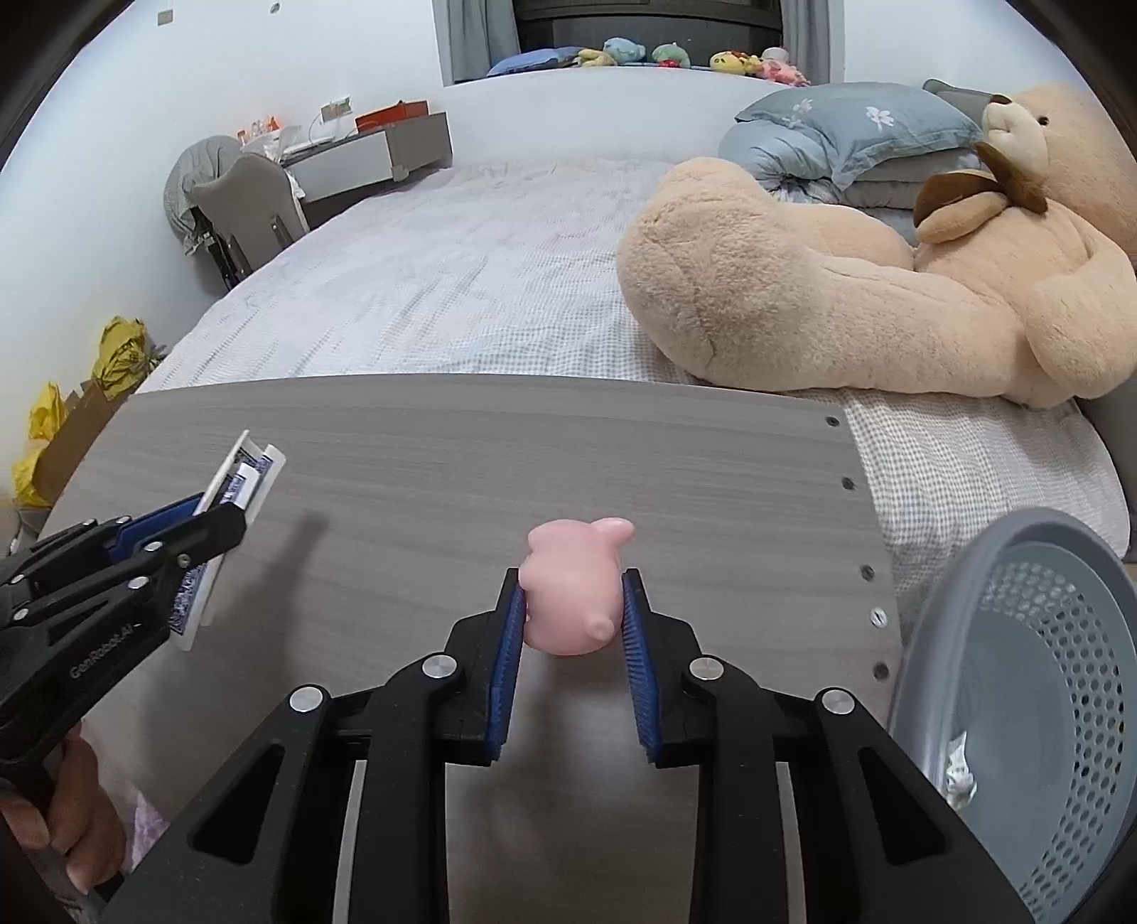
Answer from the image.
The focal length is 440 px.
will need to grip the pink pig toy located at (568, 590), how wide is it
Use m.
0.026 m
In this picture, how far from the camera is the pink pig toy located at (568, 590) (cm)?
10.3 cm
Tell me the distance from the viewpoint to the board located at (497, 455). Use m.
0.219 m
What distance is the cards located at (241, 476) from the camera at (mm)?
147 mm
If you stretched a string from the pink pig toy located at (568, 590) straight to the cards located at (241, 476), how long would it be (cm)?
14.8 cm
